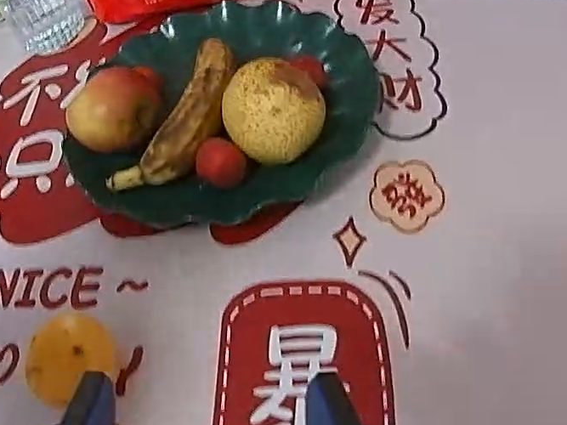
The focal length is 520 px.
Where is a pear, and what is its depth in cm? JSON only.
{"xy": [274, 110], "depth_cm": 30.4}
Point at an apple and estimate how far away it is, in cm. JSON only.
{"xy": [113, 110], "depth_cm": 34.2}
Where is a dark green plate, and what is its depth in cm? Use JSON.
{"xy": [343, 106], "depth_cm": 34.6}
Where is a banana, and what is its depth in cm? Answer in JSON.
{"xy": [186, 127], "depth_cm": 33.9}
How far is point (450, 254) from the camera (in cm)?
28.8
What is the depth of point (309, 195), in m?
0.334
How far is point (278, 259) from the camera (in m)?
0.315
